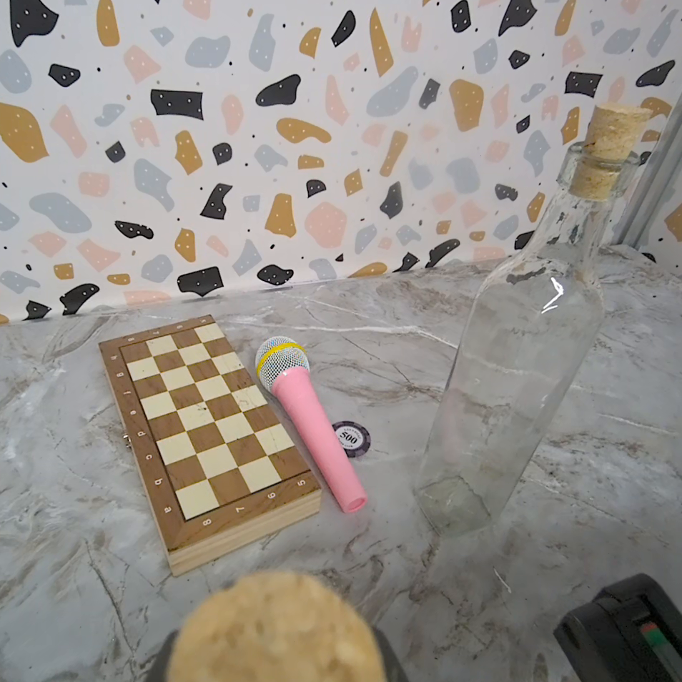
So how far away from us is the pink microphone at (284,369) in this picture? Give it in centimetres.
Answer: 44.1 centimetres
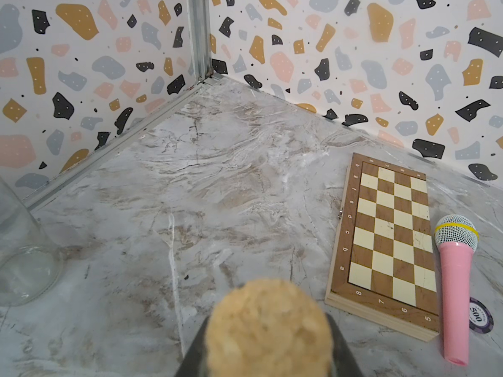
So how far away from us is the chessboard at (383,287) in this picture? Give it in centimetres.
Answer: 32.6 centimetres
